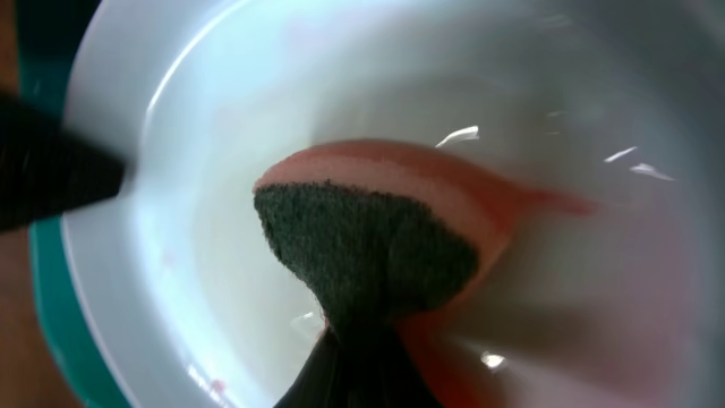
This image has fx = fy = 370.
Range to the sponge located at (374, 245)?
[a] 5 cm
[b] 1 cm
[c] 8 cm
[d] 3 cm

c

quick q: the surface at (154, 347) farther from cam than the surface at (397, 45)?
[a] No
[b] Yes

b

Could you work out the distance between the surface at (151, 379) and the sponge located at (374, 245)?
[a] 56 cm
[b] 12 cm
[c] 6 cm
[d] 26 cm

b

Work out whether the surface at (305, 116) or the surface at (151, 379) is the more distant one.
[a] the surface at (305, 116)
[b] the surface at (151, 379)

b

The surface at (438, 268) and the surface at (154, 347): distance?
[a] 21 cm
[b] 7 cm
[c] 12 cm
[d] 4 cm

c

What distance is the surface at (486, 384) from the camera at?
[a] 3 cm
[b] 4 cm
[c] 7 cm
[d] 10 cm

d

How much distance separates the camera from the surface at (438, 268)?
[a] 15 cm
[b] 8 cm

b

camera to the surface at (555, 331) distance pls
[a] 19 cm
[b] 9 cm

b

